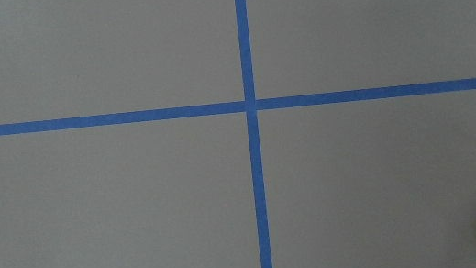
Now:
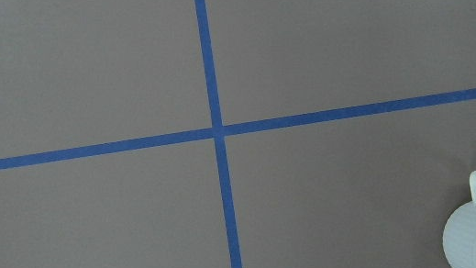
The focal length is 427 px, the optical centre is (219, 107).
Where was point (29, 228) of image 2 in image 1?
[184, 196]
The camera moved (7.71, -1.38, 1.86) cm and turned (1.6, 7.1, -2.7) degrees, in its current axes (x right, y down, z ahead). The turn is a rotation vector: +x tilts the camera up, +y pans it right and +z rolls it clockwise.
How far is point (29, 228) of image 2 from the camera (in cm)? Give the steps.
In image 1: (184, 196)
Lens distortion: small
With the camera's turn undone = (184, 196) rotated by (-1.6, -7.1, 2.7) degrees = (125, 207)
Shift in x = 125 - 29 = 96 px
Pixels from centre = 125 - 219 = -94 px
Depth = (focal length × move right - pixels from centre × move ahead) / shift = (427 × 7.71 - (-94) × 1.86) / 96 = (3292.17 - (-174.84)) / 96 = 3467.01 / 96 = 36.1 cm
